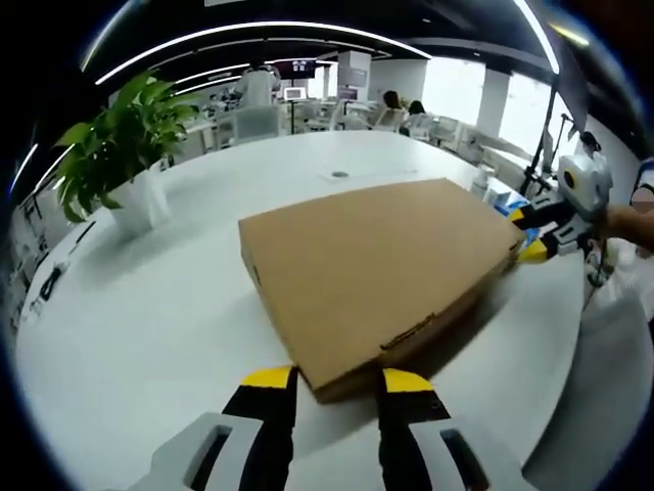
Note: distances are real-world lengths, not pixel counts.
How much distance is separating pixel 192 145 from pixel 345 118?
2221 millimetres

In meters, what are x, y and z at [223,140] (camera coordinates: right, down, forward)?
(-1.509, -1.679, 2.167)

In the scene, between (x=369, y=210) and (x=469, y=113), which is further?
(x=469, y=113)

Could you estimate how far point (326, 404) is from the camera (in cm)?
15.8

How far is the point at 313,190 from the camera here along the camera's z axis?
42.0 cm

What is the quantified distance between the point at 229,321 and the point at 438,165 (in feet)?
2.521

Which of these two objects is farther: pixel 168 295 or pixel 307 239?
pixel 168 295

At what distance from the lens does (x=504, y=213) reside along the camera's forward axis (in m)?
0.349

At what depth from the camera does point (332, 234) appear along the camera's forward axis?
16.0 cm

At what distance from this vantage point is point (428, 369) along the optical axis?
18.0 centimetres

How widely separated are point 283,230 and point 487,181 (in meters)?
0.383

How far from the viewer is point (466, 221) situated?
192mm

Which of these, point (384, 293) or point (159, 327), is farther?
point (159, 327)

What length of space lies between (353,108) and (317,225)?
3.898 metres

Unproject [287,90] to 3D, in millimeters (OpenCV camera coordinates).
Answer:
(-724, -2537, 2232)

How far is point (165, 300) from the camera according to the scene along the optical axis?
0.216 m

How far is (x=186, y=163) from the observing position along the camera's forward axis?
65.3 cm
